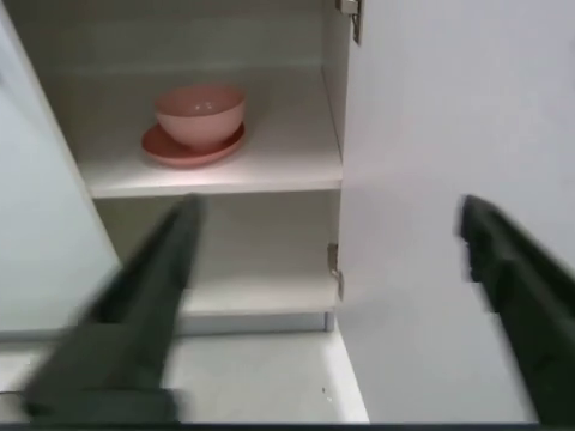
The real-world width of the pink bowl seen at x=200, y=129 is close to 0.122 meters.
The vector from the pink bowl seen at x=200, y=129 to the red plate seen at x=168, y=151 has a length of 0.065 meters.
Seen from the camera, the pink bowl seen at x=200, y=129 lies at a depth of 0.571 meters.
